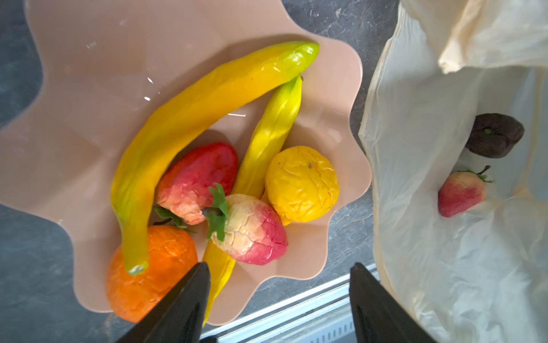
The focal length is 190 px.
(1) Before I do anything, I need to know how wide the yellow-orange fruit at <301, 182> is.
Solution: About 0.061 m.
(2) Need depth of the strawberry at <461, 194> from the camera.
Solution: About 0.282 m.
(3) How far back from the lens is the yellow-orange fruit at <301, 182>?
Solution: About 0.145 m.
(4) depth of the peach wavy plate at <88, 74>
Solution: About 0.118 m.
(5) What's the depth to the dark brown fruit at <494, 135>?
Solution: About 0.276 m.
